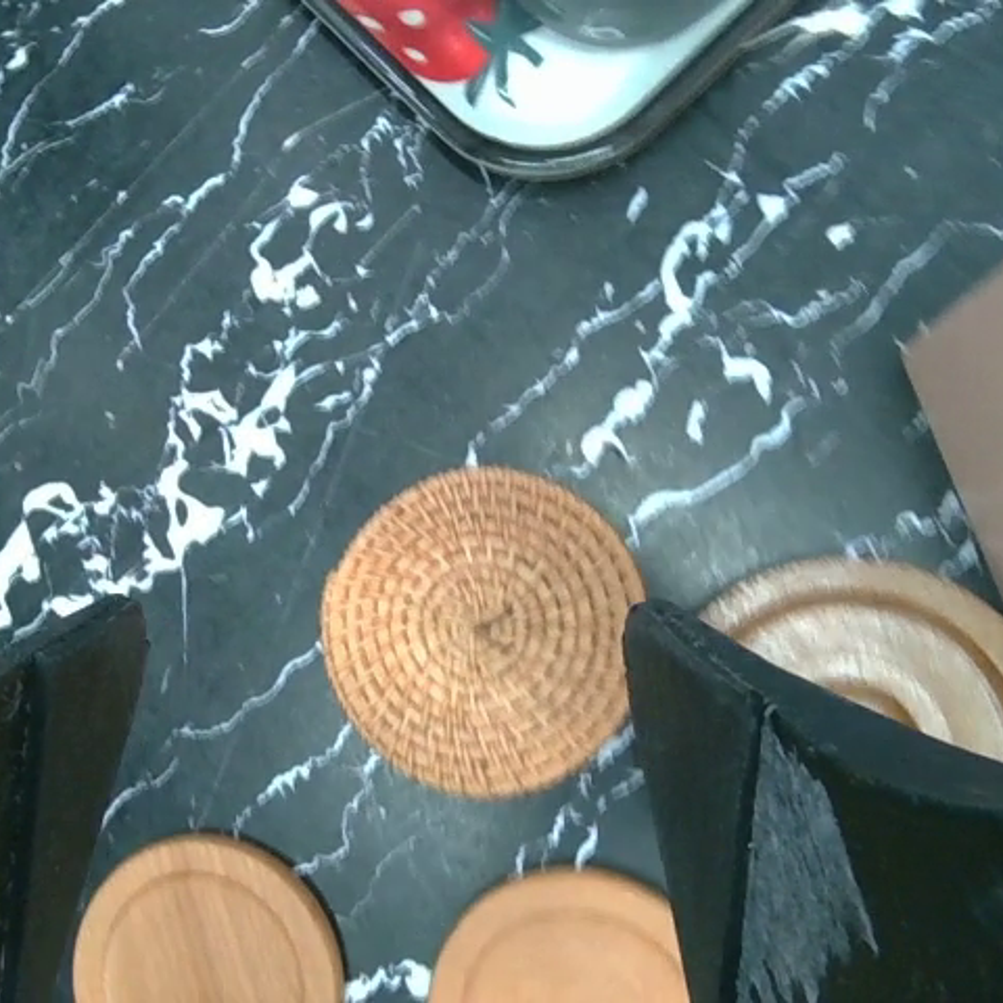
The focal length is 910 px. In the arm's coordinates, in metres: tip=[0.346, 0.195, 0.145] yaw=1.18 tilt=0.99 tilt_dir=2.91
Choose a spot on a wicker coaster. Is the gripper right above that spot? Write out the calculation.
Wicker coaster: pixel (481, 586)
Going straight down, the gripper lands at: (493, 609)
Offset right in the picture ≈ -0.003 m
Offset up in the picture ≈ 0.006 m
Picture right, in the arm's axes = (cos(yaw), sin(yaw)) = (cos(1.18), sin(1.18)) = (0.381, 0.925)
Picture up, in the arm's axes = (-sin(yaw), cos(yaw)) = (-0.925, 0.381)
Move = offset right × picture right + offset up × picture up = -0.003 × (0.381, 0.925) + 0.006 × (-0.925, 0.381) = (-0.007, 0.000) m
Target = tip + move = (0.346, 0.195) + (-0.007, 0.000) = (0.339, 0.195) m
Distance to move = √((-0.007)² + 0.000²) = 0.007 m
Lined up (within 0.02 m)? 0.007 < 0.02, so yes
